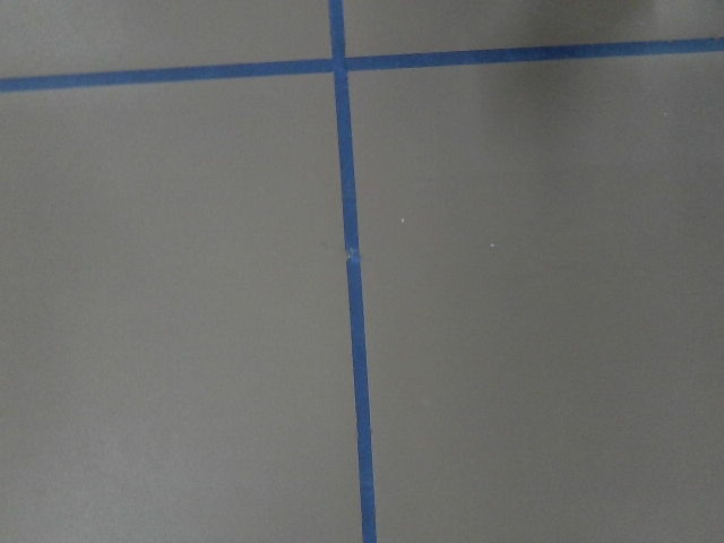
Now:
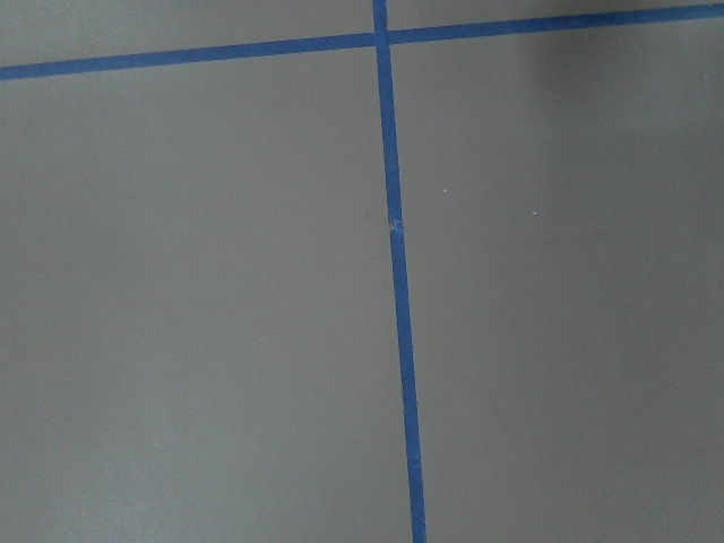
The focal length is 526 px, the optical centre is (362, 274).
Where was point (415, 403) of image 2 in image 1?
[368, 432]
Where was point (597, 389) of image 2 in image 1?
[547, 420]
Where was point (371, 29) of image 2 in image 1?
[329, 55]
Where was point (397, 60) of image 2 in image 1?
[355, 87]
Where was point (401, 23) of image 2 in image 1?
[359, 50]
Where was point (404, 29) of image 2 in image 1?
[362, 56]
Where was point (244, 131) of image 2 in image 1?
[198, 156]
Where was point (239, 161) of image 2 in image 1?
[192, 186]
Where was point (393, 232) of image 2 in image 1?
[349, 261]
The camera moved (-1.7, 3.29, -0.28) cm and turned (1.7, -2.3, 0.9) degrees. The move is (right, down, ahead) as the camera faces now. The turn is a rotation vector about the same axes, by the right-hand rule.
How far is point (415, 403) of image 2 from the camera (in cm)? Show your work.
In image 1: (368, 432)
Lens distortion: small
Corrected for the turn = (368, 432) rotated by (-1.7, 2.3, -0.9) degrees = (392, 449)
Disparity in y = 449 - 403 = 46 px
Pixels from centre = 449 - 274 = 175 px
Depth = (focal length · move down - pixels from centre · move ahead) / disparity = (526 · 3.29 - 175 · (-0.28)) / 46 = (1730.54 - (-49)) / 46 = 1779.54 / 46 = 38.7 cm
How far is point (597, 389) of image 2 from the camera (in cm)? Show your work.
In image 1: (547, 420)
Lens distortion: small
Corrected for the turn = (547, 420) rotated by (-1.7, 2.3, -0.9) degrees = (575, 436)
Disparity in y = 436 - 389 = 47 px
Pixels from centre = 436 - 274 = 162 px
Depth = (focal length · move down - pixels from centre · move ahead) / disparity = (526 · 3.29 - 162 · (-0.28)) / 47 = (1730.54 - (-45.36)) / 47 = 1775.9 / 47 = 37.8 cm
